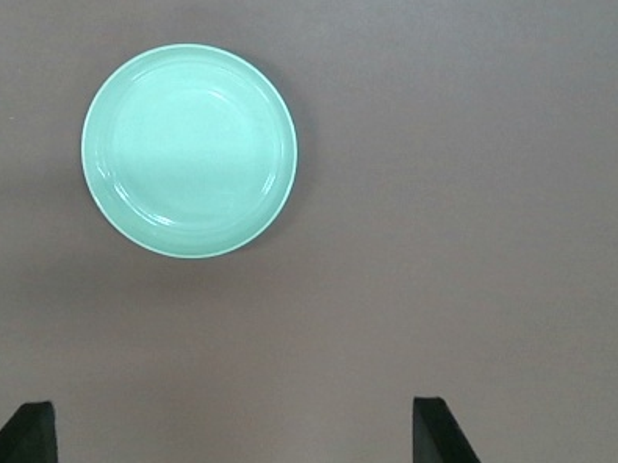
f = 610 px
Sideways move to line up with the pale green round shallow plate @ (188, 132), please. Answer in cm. left by 6.6
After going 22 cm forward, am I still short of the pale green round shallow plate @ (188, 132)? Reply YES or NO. YES
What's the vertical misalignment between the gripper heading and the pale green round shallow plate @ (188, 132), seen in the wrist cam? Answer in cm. up by 6.6
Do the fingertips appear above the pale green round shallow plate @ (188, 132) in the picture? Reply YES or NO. NO
